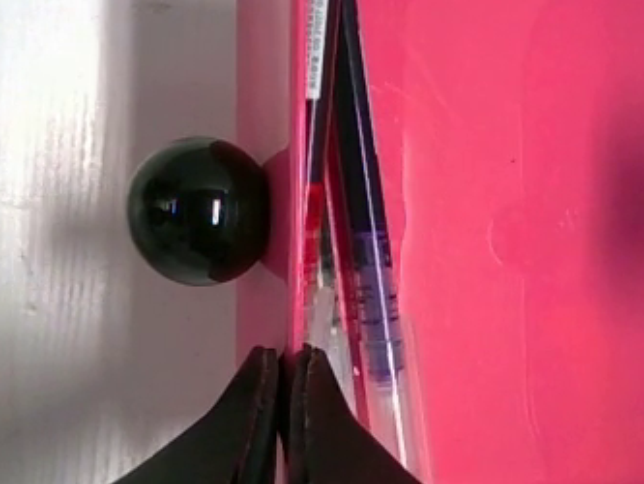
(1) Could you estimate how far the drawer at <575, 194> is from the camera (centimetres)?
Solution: Around 21.2 cm.
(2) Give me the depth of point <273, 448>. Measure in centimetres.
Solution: Around 9.4 cm.
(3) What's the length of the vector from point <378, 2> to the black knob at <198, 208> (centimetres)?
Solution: Around 8.3 cm.
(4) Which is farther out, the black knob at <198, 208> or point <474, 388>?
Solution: Point <474, 388>.
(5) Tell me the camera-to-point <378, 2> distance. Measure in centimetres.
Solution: Around 19.6 cm.
